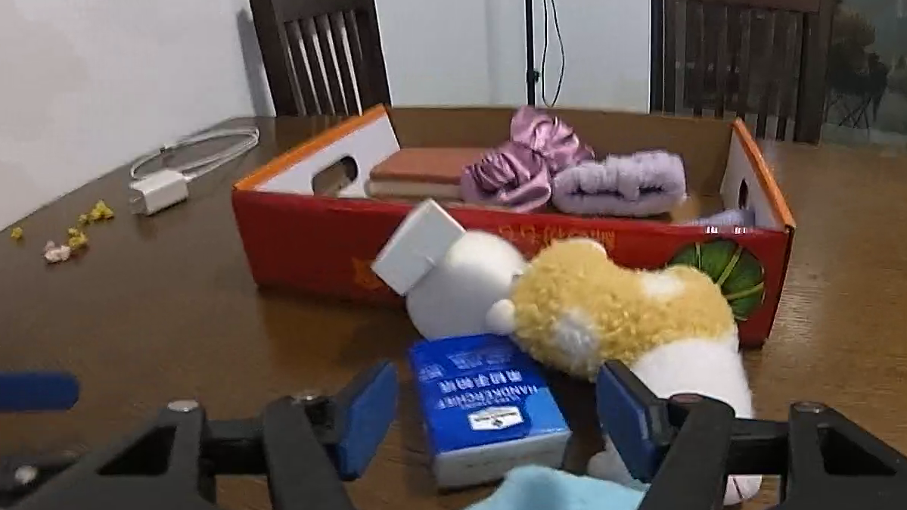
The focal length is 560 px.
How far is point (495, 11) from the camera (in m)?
1.916
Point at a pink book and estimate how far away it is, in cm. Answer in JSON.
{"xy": [420, 169], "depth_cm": 46.2}
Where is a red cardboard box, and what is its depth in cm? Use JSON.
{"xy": [316, 234], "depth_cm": 32.4}
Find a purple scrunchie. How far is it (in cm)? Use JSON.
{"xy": [527, 163], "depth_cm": 41.9}
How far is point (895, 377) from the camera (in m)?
0.240
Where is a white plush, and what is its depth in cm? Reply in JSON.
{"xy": [460, 284], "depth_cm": 26.4}
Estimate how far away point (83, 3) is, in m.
0.558
